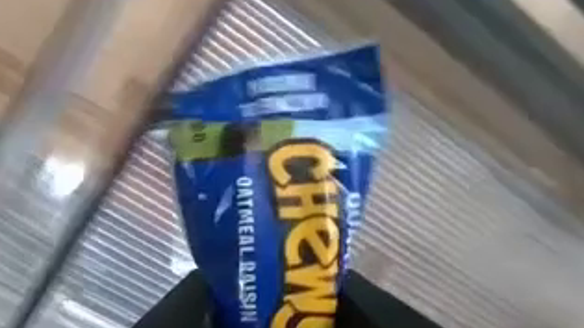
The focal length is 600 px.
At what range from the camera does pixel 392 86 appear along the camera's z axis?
0.224 meters

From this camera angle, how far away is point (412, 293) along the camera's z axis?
244 mm

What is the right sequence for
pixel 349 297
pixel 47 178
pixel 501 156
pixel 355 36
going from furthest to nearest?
pixel 501 156 → pixel 355 36 → pixel 47 178 → pixel 349 297

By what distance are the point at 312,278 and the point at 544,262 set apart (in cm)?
20.2

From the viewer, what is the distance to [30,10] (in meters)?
0.173

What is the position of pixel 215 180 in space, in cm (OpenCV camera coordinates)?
(-1.2, 0.3, 9.2)

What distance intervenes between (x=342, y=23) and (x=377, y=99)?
12.2 centimetres

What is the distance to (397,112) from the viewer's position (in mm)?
226

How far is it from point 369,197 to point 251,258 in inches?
5.62

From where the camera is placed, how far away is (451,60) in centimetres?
23.0

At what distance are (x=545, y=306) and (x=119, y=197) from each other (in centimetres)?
18.8

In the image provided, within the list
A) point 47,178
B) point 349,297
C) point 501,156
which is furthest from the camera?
point 501,156

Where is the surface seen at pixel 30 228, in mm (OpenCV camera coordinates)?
(-85, 21, 185)

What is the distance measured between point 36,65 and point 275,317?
0.414 ft

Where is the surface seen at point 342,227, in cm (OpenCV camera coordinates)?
(0.7, 0.9, 9.1)

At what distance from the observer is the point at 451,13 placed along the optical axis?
0.227 metres

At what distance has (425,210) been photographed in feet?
0.783

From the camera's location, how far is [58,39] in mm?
177

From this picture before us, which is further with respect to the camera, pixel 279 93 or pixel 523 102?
pixel 523 102

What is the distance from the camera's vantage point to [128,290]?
0.201m

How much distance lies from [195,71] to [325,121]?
111mm

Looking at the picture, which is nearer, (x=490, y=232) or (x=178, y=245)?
(x=178, y=245)
